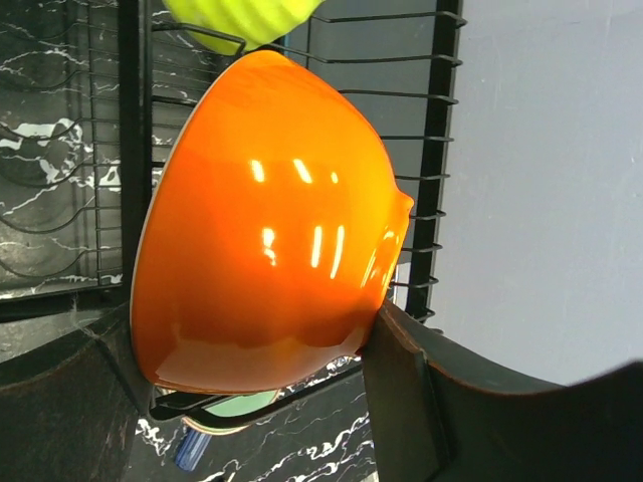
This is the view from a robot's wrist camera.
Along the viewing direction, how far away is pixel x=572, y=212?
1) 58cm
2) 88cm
1
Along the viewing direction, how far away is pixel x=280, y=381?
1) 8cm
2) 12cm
2
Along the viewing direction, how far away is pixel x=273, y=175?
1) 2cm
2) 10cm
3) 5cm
2
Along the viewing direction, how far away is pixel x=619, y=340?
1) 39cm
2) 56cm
2
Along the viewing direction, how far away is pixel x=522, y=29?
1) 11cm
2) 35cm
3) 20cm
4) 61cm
4
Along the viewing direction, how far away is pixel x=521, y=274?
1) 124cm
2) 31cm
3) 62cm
3
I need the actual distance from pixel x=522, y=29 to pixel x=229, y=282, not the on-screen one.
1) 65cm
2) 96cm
1
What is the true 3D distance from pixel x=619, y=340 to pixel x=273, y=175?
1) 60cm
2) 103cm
1
